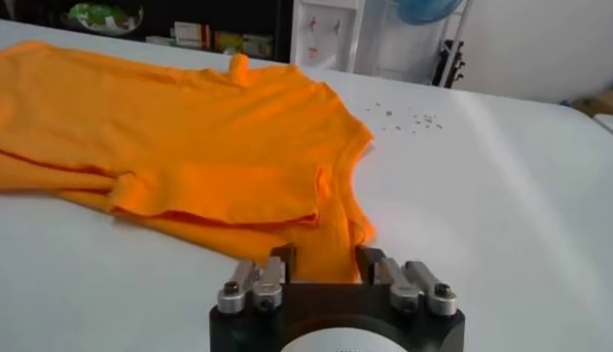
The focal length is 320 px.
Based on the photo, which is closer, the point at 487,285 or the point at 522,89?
the point at 487,285

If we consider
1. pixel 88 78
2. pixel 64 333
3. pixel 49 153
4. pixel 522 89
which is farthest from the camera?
pixel 522 89

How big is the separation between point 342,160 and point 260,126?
101 millimetres

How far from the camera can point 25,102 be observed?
305mm

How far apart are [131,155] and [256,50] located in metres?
1.527

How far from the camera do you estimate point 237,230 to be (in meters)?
0.252

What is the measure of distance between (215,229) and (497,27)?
6.373 ft

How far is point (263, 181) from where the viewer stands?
0.901 ft

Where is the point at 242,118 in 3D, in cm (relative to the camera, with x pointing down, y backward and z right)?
(-6.4, -35.4, -7.1)

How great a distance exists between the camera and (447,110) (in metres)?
0.439

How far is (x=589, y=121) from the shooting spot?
46.3 centimetres

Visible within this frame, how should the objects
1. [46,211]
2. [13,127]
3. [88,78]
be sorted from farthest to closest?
[88,78] → [13,127] → [46,211]

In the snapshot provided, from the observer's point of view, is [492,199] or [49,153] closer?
[49,153]

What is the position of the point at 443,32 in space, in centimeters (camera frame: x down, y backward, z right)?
(-74.4, -163.9, 70.9)

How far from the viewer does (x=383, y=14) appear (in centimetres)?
150.6

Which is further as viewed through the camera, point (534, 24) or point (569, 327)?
point (534, 24)

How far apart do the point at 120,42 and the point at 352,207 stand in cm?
50.0

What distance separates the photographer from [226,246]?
0.786ft

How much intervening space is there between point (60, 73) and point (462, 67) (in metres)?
1.898

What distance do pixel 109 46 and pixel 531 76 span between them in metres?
2.031

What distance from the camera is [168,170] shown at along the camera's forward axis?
0.889 ft

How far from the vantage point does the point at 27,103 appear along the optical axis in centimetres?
30.4

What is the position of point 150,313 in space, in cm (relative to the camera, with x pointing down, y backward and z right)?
(7.6, -17.7, -8.7)
